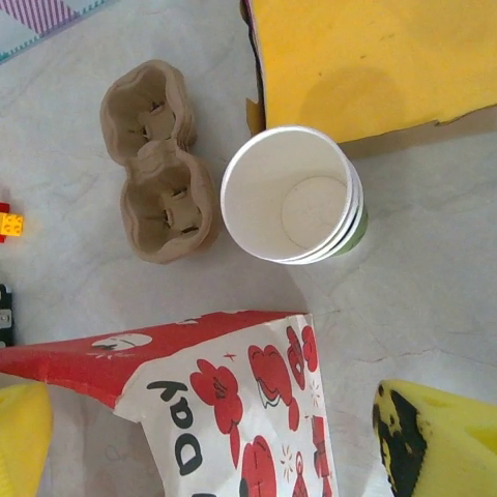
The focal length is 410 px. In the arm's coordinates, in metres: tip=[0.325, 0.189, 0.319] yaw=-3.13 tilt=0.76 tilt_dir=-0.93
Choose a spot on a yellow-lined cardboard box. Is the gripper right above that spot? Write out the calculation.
Yellow-lined cardboard box: at (385, 62)
Going straight down, the gripper lands at: (381, 327)
Offset right in the picture ≈ 0.025 m
Offset up in the picture ≈ 0.218 m
Picture right, in the arm's axes = (cos(yaw), sin(yaw)) = (cos(-3.13), sin(-3.13)) = (-1.000, -0.012)
Picture up, in the arm's axes = (-sin(yaw), cos(yaw)) = (0.012, -1.000)
Move = offset right × picture right + offset up × picture up = 0.025 × (-1.000, -0.012) + 0.218 × (0.012, -1.000) = (-0.022, -0.218) m
New position = tip + move = (0.325, 0.189) + (-0.022, -0.218) = (0.303, -0.029) m
Length of the move = √((-0.022)² + (-0.218)²) = 0.219 m
Lined up (within 0.02 m)? 0.219 ≥ 0.02, so no
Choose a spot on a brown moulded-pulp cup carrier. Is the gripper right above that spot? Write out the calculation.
Brown moulded-pulp cup carrier: at (157, 161)
Going straight down, the gripper lands at: (381, 327)
Offset right in the picture ≈ -0.193 m
Offset up in the picture ≈ 0.169 m
Picture right, in the arm's axes = (cos(yaw), sin(yaw)) = (cos(-3.13), sin(-3.13)) = (-1.000, -0.012)
Picture up, in the arm's axes = (-sin(yaw), cos(yaw)) = (0.012, -1.000)
Move = offset right × picture right + offset up × picture up = -0.193 × (-1.000, -0.012) + 0.169 × (0.012, -1.000) = (0.195, -0.167) m
New position = tip + move = (0.325, 0.189) + (0.195, -0.167) = (0.520, 0.022) m
Length of the move = √(0.195² + (-0.167)²) = 0.257 m
Lined up (within 0.02 m)? 0.257 ≥ 0.02, so no
